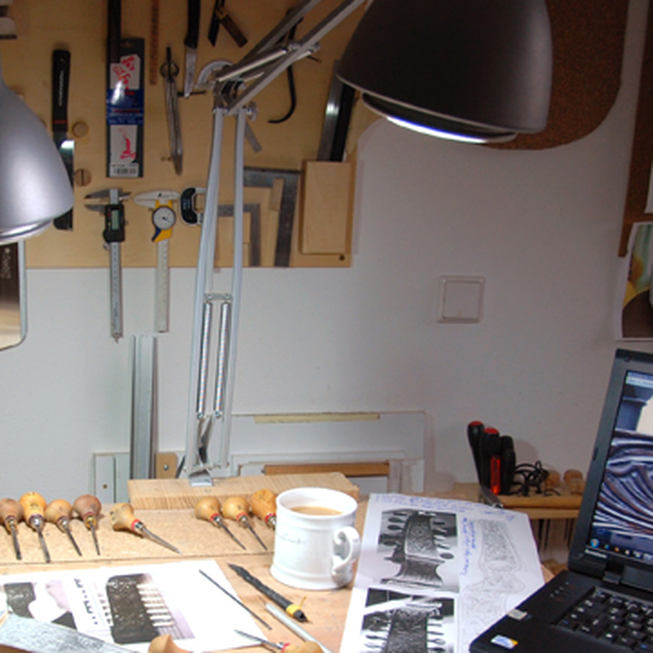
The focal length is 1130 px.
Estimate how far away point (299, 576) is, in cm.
111.7
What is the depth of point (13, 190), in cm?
92.2
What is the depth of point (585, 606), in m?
0.992
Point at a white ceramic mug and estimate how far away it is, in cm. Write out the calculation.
Pixel: (315, 539)
Edge pixels: (315, 588), (317, 489)
Size in pixels = √((317 - 315)² + (588 - 489)²) = 99 px
Real size ≈ 9.8 cm
Distance = focal length × real size / size in pixels = 1130 × 9.8 / 99 = 111.9 cm
